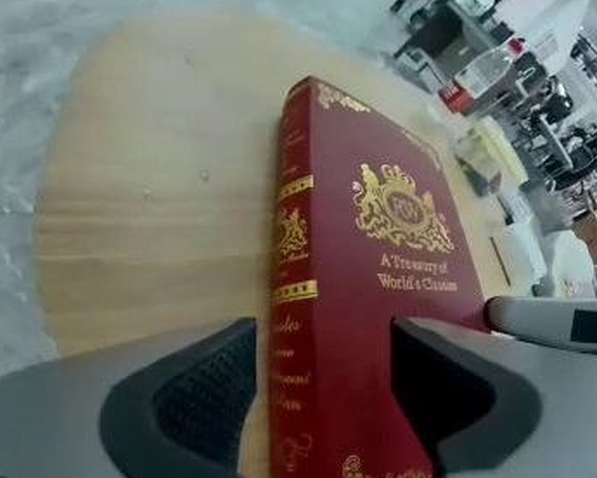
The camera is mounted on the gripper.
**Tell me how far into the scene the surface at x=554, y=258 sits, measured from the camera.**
It's about 148.9 cm away.

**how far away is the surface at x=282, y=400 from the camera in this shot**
It's about 11.4 cm away.

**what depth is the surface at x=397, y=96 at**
40.1 cm.

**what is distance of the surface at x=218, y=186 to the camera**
Close to 16.8 cm.

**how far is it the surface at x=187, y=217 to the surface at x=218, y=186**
Estimated: 3.1 cm.

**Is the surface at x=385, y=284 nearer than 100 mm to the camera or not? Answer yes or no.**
no

